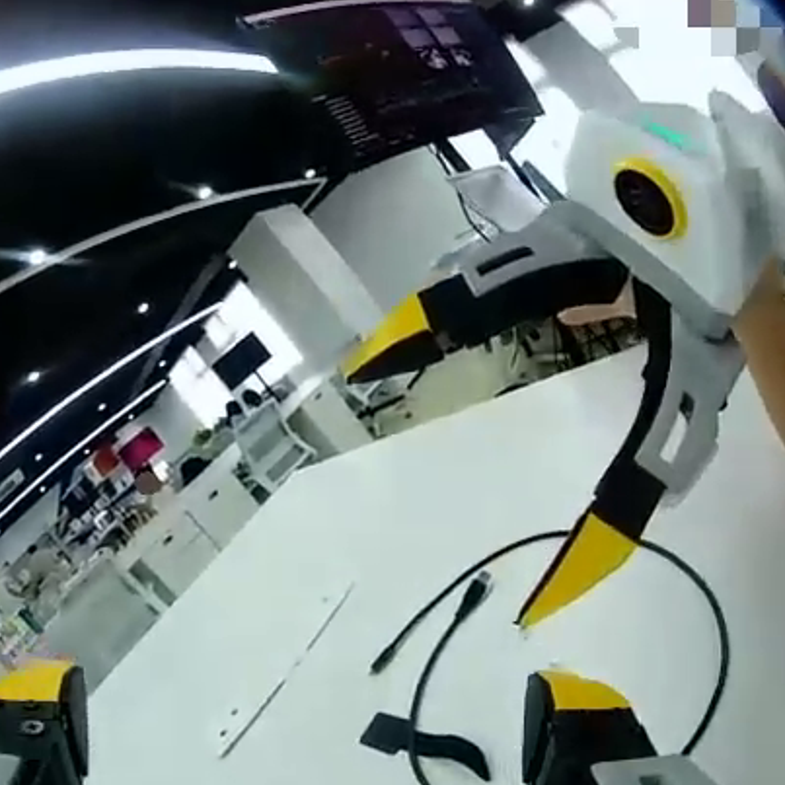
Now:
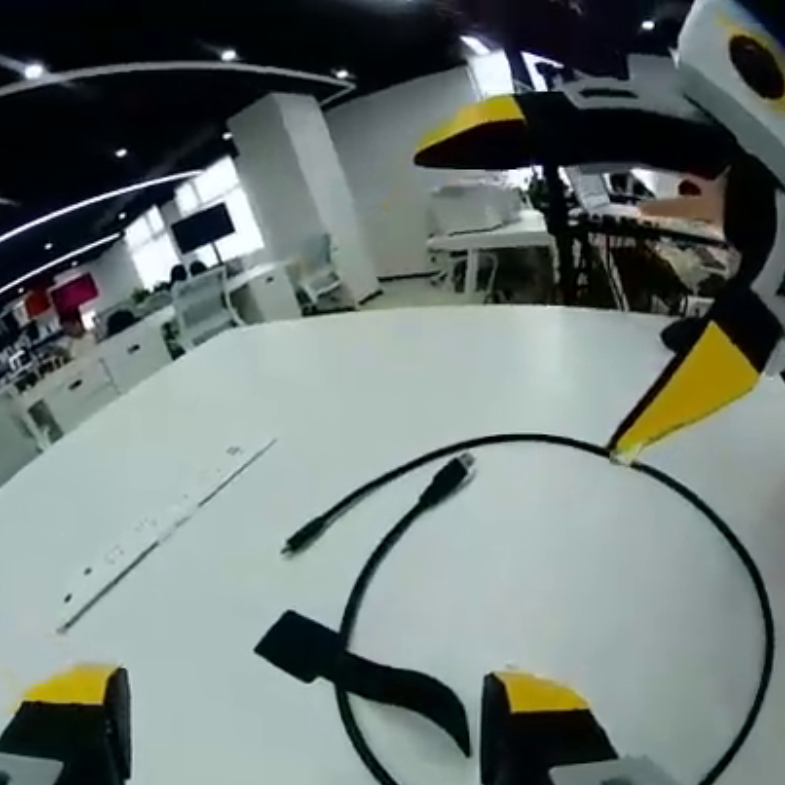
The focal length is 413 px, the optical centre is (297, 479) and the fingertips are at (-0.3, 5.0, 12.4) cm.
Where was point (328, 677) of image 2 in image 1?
[405, 748]
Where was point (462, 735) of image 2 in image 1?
[483, 771]
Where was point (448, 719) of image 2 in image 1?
[475, 763]
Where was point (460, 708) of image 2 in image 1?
[481, 755]
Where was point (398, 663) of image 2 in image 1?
[447, 732]
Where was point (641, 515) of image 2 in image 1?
[629, 583]
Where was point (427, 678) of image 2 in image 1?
[462, 739]
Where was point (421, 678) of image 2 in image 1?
[458, 740]
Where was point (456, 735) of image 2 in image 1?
[479, 772]
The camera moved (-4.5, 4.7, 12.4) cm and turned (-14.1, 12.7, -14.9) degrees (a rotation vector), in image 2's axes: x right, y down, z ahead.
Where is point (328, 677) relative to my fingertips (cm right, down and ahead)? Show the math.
Match in image 1: (405, 748)
Lens distortion: too large to triangulate
Estimated depth ≈ 19.9 cm
Right of the camera ≈ 1.6 cm
Down from the camera ≈ 10.4 cm
Offset = (right, down, depth) - fingertips = (1.6, 10.4, 19.9) - (-0.3, 5.0, 12.4) = (1.9, 5.4, 7.5) cm
Is that point where the fingertips would close? no
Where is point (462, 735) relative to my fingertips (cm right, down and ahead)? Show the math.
Match in image 1: (483, 771)
Lens distortion: noticeable, but triangulation still works here
Corrected for the turn = (483, 771) rotated by (14.1, -12.7, 14.9) degrees = (312, 649)
Disparity in x = 312 - 462 = -150 px
Pixels from centre = 312 - 297 = 15 px
Depth = (focal length * move right - pixels from centre * move ahead) / disparity = (413 * (-4.5) - 15 * 12.4) / (-150) = (-1858.5 - 186) / (-150) = -2044.5 / (-150) = 13.6 cm
Right of the camera ≈ 6.8 cm
Down from the camera ≈ 10.5 cm
Offset = (right, down, depth) - fingertips = (6.8, 10.5, 13.6) - (-0.3, 5.0, 12.4) = (7.1, 5.5, 1.2) cm
Is that point where the fingertips would close? no
